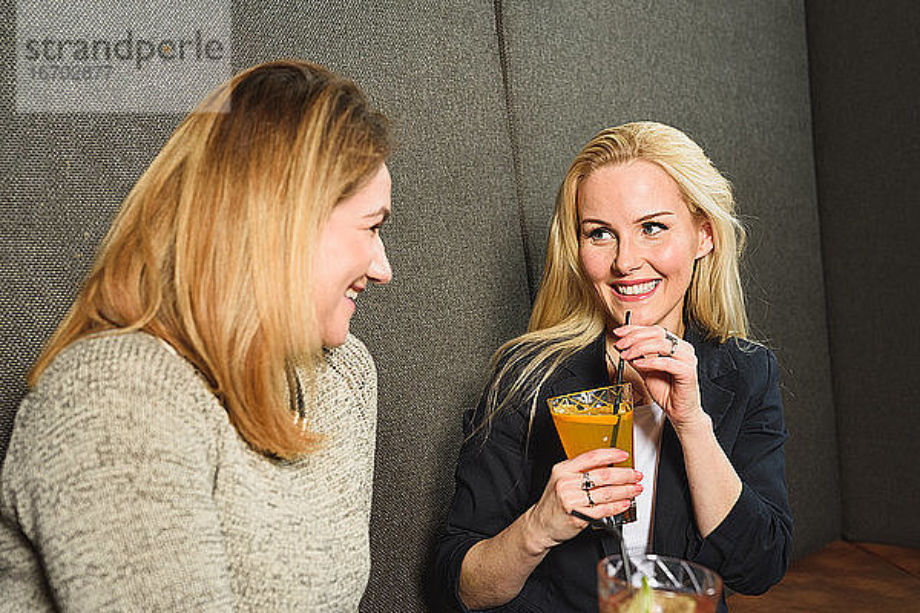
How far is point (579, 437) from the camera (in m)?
1.480
